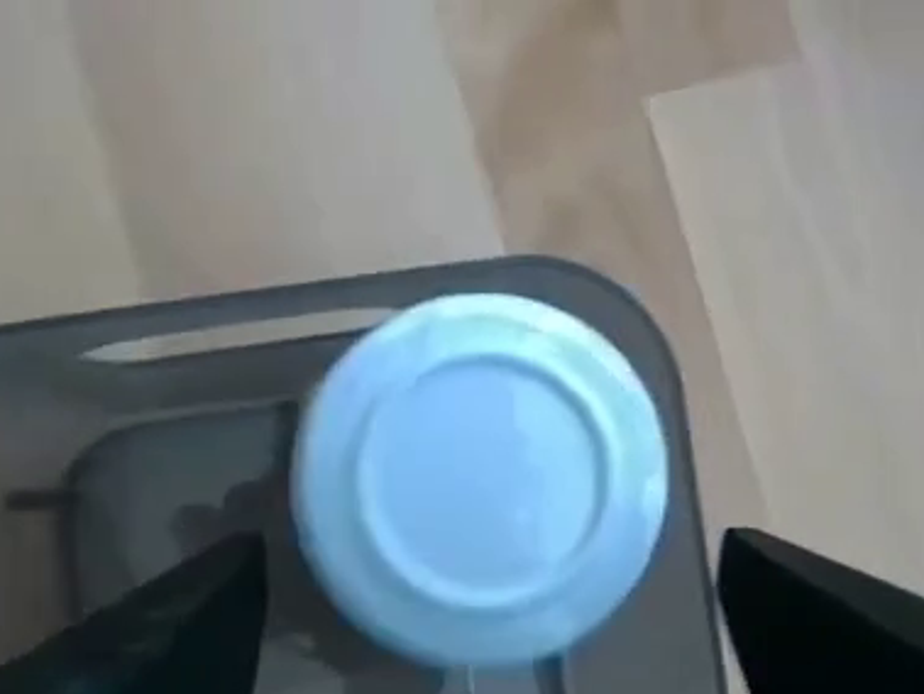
[request] Estimate the sideways and vertical offset of the white lid near (477, 477) from the gripper's line of sight.
[reply] Left: 0.3 centimetres and up: 1.9 centimetres
